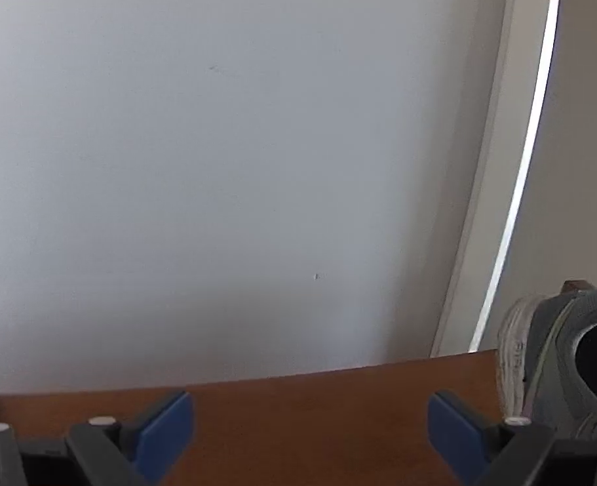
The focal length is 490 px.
The estimated depth of the spot at pixel (199, 208) from the camera is 0.48 m.
The segment joining the spot at pixel (336, 445) and the spot at pixel (20, 387) has a length of 0.39 m.
Comparing the spot at pixel (584, 14) with the spot at pixel (336, 445), the object at greater depth is the spot at pixel (584, 14).
Looking at the spot at pixel (142, 156) and the spot at pixel (407, 238), the camera sits closer to the spot at pixel (142, 156).
Measured from the camera, the spot at pixel (20, 387) is 0.50 m away.
The camera depth at the spot at pixel (312, 39) is 0.45 m.
The segment joining the spot at pixel (199, 208) and the spot at pixel (407, 238) has a length of 0.24 m.
